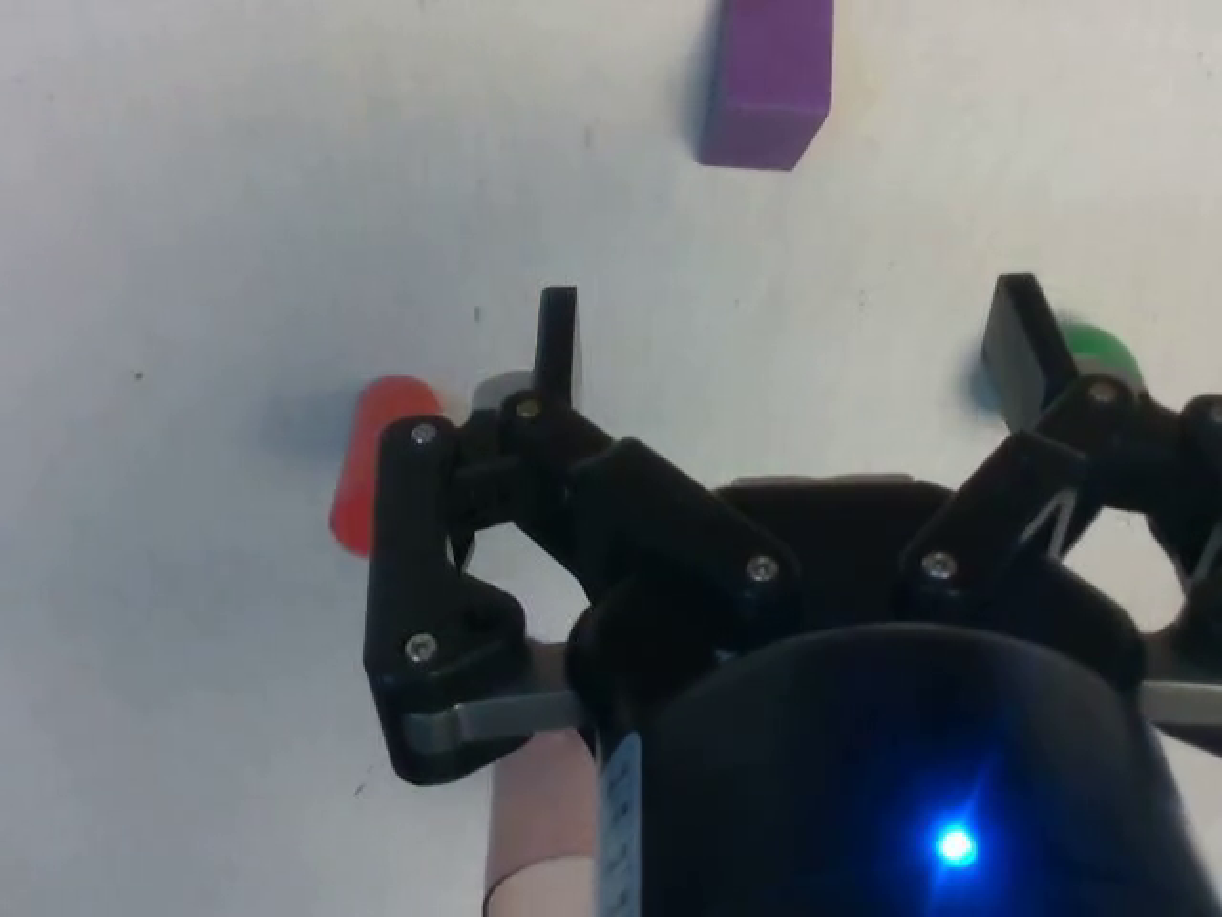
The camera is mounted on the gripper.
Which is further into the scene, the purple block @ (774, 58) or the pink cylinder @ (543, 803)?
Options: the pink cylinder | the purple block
the pink cylinder
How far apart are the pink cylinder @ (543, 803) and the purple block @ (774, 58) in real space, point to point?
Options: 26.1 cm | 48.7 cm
26.1 cm
